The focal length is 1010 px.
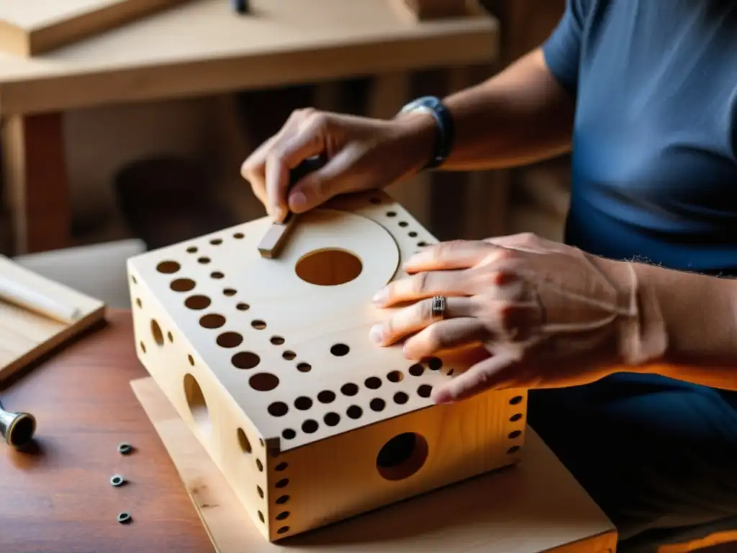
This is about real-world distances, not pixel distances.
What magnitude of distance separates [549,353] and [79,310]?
1.75ft

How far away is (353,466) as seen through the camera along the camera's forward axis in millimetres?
824

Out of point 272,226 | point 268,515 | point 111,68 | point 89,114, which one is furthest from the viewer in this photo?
point 89,114

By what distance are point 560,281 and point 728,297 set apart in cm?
15

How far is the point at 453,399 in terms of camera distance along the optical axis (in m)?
0.81

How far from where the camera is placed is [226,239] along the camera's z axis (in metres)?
1.00

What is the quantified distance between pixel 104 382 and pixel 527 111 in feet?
1.99

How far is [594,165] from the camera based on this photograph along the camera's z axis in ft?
3.70

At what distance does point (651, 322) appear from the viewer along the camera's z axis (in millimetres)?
867

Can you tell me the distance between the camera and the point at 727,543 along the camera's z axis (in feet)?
3.64

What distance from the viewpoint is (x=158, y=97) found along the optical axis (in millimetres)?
1485

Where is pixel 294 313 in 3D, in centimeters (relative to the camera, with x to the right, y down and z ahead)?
(-7, 3, 90)

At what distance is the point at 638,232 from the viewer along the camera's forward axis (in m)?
1.10

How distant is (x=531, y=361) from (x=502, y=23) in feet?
4.27

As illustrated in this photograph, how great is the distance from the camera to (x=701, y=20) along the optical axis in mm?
1001

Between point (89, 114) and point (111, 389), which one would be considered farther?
point (89, 114)

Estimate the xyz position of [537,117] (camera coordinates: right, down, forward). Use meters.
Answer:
(0.21, -0.20, 1.27)

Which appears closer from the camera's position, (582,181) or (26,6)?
(582,181)

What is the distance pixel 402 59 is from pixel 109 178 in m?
0.78

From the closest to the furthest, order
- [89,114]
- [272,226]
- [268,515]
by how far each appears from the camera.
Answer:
1. [268,515]
2. [272,226]
3. [89,114]

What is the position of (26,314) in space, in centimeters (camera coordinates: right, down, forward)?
(-37, 4, 109)

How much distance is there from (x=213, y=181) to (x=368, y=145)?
113cm
